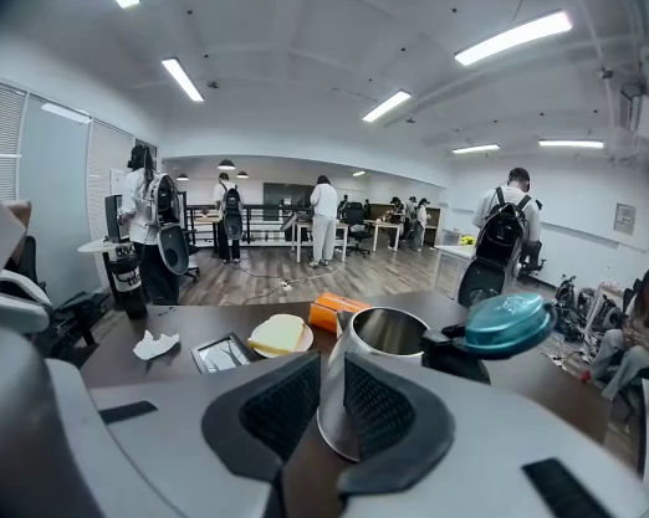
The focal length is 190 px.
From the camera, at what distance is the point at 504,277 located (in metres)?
0.983

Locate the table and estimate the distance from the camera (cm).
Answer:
(183, 316), 47.9 cm

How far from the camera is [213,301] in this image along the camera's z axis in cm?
192.8

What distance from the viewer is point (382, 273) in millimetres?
2932

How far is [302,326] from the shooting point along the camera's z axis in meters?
0.464

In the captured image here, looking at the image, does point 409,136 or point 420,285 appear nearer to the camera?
point 420,285

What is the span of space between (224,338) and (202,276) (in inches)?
103.46

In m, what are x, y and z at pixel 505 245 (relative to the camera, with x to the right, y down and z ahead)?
(1.235, -0.105, 0.970)

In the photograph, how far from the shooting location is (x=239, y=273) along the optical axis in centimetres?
269.8

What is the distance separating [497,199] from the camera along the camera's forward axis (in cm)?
103.0

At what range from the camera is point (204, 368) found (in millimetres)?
315

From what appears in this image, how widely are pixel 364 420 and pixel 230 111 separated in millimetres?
4295

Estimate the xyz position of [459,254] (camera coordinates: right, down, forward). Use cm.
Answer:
(132.9, -5.8, 160.2)

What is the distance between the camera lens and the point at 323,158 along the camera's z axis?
352.0 cm

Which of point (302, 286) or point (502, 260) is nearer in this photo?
point (502, 260)

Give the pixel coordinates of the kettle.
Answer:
(394, 331)

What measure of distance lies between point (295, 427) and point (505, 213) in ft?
5.081

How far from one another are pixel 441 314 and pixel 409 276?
2.523 meters

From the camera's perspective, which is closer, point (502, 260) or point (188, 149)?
point (502, 260)
